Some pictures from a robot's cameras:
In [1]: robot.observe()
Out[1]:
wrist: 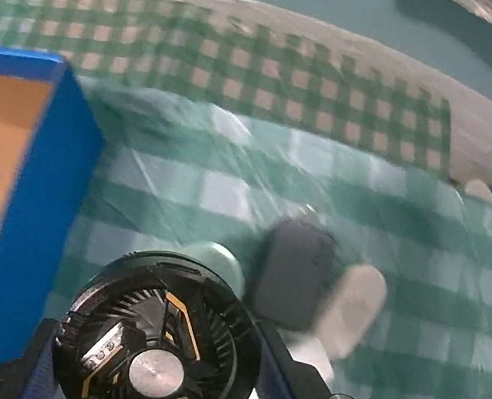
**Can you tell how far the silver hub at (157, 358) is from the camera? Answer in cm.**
9.4

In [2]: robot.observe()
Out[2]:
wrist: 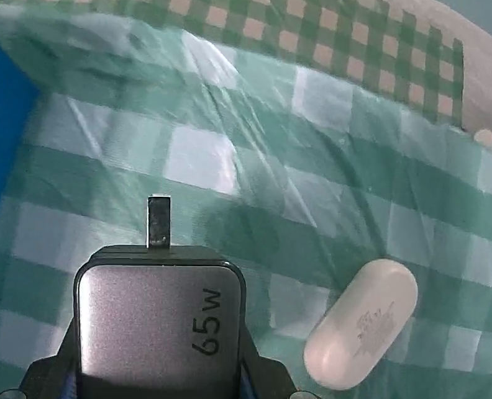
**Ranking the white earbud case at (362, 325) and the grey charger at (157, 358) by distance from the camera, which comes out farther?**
white earbud case

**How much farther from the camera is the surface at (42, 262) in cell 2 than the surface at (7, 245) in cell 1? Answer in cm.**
2.3

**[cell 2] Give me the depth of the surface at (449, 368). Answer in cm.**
21.6

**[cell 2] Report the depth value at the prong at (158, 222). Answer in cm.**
11.9

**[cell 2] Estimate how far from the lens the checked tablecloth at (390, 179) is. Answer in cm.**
21.5

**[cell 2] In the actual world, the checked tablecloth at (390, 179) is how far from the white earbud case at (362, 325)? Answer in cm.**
8.5

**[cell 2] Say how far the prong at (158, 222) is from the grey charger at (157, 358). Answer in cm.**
4.7

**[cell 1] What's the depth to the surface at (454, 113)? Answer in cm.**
80.2

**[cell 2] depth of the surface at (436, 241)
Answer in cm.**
21.8

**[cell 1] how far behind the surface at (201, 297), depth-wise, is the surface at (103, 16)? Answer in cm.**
58.2

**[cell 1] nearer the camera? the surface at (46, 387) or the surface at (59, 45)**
surface at (46, 387)

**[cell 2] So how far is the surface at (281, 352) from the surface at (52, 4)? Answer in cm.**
62.0

